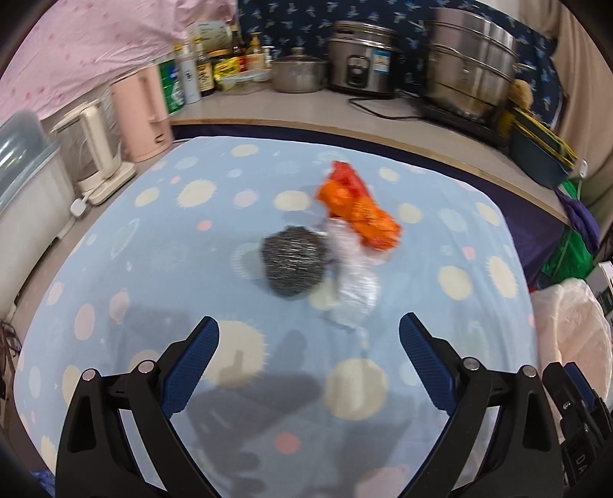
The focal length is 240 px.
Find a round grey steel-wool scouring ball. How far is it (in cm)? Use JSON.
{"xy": [292, 262], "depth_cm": 18.6}
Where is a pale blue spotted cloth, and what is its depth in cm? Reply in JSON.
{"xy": [127, 276], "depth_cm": 21.6}
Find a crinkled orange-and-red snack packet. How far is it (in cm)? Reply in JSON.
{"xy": [358, 207], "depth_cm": 22.2}
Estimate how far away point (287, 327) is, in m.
0.195
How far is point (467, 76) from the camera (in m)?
0.359
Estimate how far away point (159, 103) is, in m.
0.387
